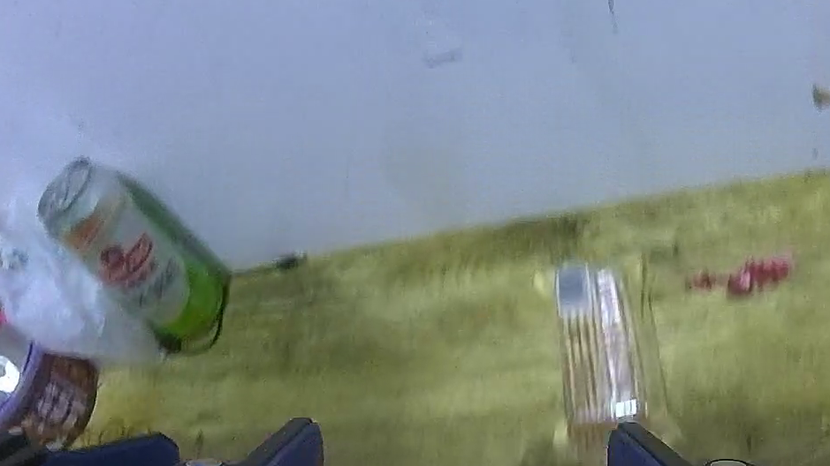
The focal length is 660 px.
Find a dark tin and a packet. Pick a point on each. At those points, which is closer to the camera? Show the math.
Dark tin: pixel (31, 387), depth ≈ 43.1 cm
Packet: pixel (601, 343), depth ≈ 32.3 cm
Comparison: 32.3 < 43.1
Closer to the camera: packet
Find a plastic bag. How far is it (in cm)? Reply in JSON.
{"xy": [49, 299], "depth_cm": 40.9}
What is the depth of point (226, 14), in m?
0.32
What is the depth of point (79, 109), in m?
0.37
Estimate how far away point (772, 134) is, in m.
0.36
